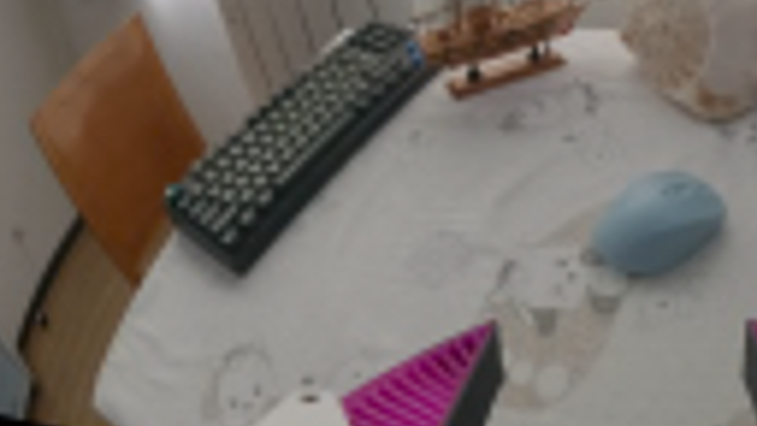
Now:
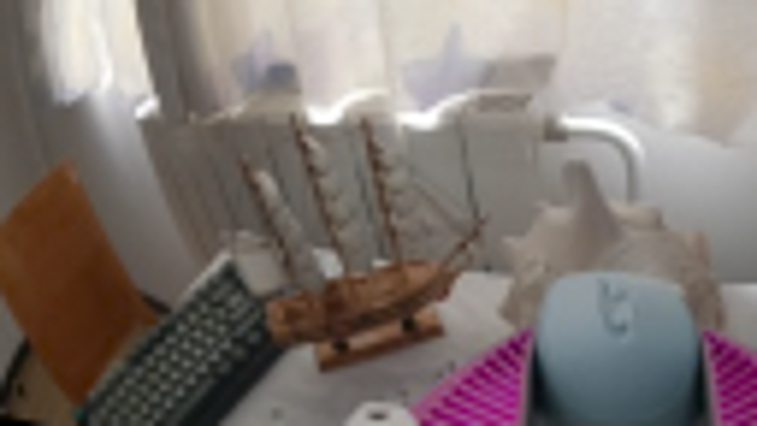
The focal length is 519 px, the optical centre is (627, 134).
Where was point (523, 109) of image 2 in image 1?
out of view
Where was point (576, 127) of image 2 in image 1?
out of view
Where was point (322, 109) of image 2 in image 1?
out of view
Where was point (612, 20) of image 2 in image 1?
out of view
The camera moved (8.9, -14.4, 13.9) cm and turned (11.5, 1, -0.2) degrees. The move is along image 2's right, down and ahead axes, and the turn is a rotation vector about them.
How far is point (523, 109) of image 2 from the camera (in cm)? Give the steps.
Match in image 1: out of view, so can't triangulate
Estimated depth ≈ 62.9 cm
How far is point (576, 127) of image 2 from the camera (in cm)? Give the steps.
Match in image 1: out of view, so can't triangulate
Estimated depth ≈ 63.9 cm
